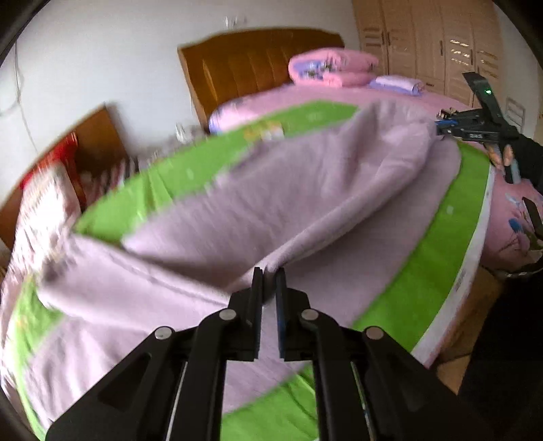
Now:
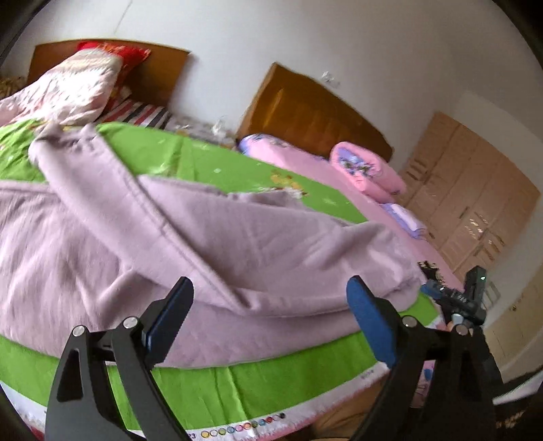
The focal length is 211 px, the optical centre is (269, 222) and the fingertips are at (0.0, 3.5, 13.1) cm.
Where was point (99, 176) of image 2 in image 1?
[94, 273]
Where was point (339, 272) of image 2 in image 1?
[366, 178]
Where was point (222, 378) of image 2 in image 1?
[298, 389]
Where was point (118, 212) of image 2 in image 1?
[118, 291]
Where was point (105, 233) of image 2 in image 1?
[118, 319]
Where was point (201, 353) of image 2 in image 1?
[260, 378]
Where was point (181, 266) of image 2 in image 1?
[182, 303]
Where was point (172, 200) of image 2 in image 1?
[153, 241]
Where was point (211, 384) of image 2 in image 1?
[289, 401]
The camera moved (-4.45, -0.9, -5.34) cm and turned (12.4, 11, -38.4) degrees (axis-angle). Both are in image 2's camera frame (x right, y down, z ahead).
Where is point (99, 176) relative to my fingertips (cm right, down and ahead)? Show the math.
In image 1: (94, 273)
Lens distortion: too large to triangulate
Depth: about 21.4 cm
Right of the camera: about -23.6 cm
Down from the camera: about -6.3 cm
Offset = (right, down, depth) - fingertips = (-23.6, -6.3, 21.4) - (0.0, 3.5, 13.1) = (-23.6, -9.8, 8.3) cm
Would the fingertips close on that exact spot? no
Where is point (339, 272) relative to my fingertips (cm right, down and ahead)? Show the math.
In image 1: (366, 178)
Lens distortion: too large to triangulate
Depth: about 30.3 cm
Right of the camera: about 10.7 cm
Down from the camera: about 7.7 cm
Offset = (right, down, depth) - fingertips = (10.7, 7.7, 30.3) - (0.0, 3.5, 13.1) = (10.7, 4.2, 17.2) cm
Would the fingertips close on that exact spot? no
